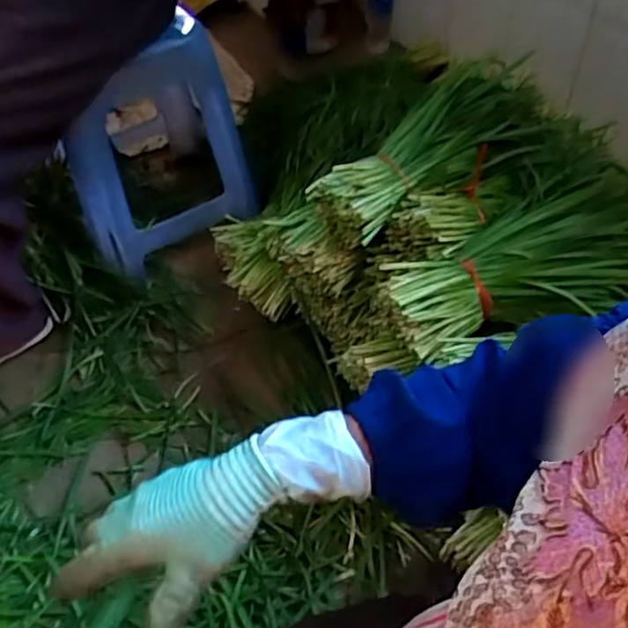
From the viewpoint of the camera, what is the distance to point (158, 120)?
153.9 centimetres

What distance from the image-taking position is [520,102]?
3.465 ft

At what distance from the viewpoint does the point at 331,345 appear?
109.9 centimetres

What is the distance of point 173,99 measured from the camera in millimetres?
1260

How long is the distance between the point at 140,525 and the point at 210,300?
89.5 cm

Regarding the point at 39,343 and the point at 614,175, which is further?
the point at 39,343

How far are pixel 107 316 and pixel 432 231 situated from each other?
2.236 ft

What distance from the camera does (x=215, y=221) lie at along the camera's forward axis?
1289mm

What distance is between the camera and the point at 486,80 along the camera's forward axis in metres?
1.04

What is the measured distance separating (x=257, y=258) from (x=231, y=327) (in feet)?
0.53

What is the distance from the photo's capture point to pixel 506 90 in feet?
3.48

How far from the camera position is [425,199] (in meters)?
0.86

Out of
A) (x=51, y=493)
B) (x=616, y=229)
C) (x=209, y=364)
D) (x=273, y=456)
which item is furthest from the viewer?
(x=209, y=364)

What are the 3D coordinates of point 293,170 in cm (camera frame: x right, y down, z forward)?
(-4.5, -32.0, 140.5)

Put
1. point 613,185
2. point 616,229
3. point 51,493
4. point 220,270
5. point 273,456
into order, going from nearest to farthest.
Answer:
point 273,456
point 616,229
point 613,185
point 51,493
point 220,270

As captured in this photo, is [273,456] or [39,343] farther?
[39,343]

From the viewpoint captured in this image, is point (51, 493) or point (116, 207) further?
point (116, 207)

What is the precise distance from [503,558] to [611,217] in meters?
0.68

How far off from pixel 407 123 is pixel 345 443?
671mm

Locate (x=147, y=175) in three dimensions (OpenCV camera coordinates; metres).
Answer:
(-0.413, -0.343, 1.565)

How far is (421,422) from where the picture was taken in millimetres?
393

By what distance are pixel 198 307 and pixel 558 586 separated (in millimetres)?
1074

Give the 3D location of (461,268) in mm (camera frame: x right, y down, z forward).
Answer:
(183, -57, 777)
